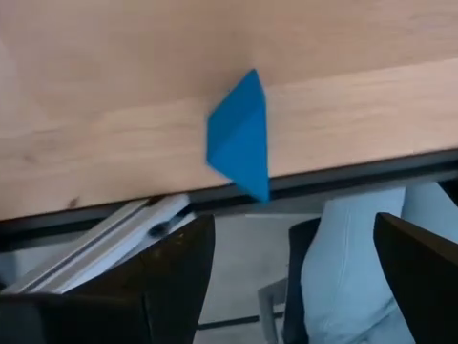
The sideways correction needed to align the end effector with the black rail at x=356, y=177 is 3.6 centimetres to the right.
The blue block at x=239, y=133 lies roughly 3.8 centimetres from the fingertips.
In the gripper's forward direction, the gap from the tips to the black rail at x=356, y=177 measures 4.7 centimetres.
